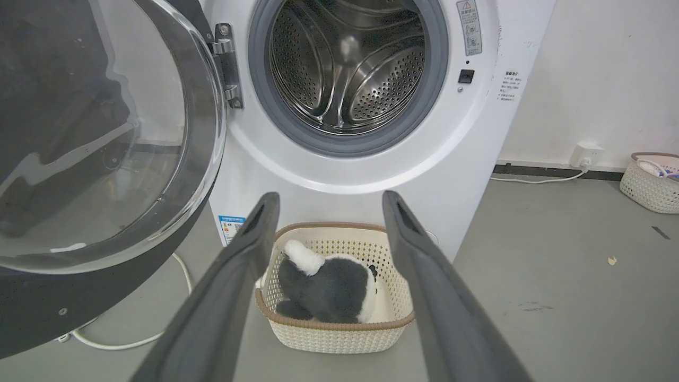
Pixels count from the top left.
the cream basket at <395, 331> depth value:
443 millimetres
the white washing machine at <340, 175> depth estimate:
557 millimetres
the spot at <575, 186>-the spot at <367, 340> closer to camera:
the spot at <367, 340>
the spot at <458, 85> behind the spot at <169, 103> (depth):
123 millimetres
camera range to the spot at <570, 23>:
793 millimetres
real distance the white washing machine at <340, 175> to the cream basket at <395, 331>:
312 millimetres
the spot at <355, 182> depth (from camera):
563 millimetres
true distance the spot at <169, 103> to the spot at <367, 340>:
474 millimetres
